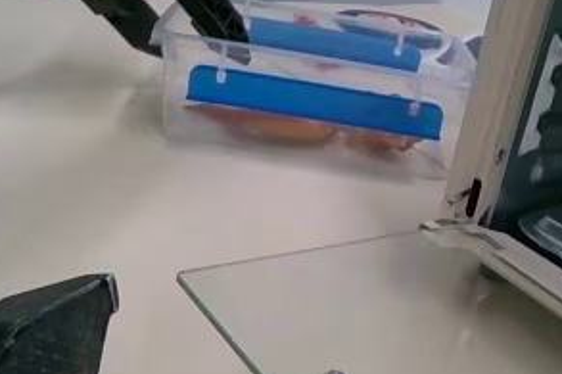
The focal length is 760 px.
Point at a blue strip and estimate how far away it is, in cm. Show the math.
Position in the image: (246, 91)
Opposite edges: (191, 81), (442, 123)
Span in pixels = sqrt((442 - 191)^2 + (123 - 81)^2) = 254 px
True span ≈ 14.8 cm
Depth = focal length * true span / span in pixels = 760 * 14.8 / 254 = 44.3 cm
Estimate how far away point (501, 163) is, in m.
0.340
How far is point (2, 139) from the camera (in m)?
0.422
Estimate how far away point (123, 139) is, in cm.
44.8
